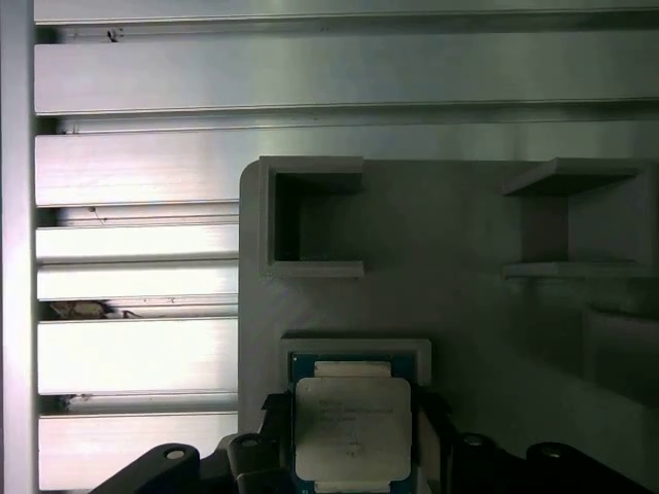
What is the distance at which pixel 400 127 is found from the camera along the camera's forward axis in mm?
174

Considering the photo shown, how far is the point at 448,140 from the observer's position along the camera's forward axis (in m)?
0.17

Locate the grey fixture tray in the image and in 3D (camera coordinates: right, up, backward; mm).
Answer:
(464, 309), at (55, -23, -166)

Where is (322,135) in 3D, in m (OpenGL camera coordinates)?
(-0.003, 0.050, -0.174)

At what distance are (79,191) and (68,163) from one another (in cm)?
1.4

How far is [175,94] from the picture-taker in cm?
17.5

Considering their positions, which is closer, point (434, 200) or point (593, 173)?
point (593, 173)

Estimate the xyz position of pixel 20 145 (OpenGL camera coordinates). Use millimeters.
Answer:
(-134, 46, -175)

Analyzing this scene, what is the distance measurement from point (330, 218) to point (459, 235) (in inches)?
2.11

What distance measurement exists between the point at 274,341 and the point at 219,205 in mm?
62

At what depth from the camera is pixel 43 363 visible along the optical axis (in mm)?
172

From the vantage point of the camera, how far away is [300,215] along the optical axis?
0.548 feet

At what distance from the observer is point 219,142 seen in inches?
6.85

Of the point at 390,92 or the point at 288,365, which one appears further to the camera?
the point at 390,92

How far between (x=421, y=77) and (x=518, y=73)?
1.65 inches

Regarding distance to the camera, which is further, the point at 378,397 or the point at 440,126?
the point at 440,126

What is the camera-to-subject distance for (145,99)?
175 mm

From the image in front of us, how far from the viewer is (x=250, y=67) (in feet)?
0.57
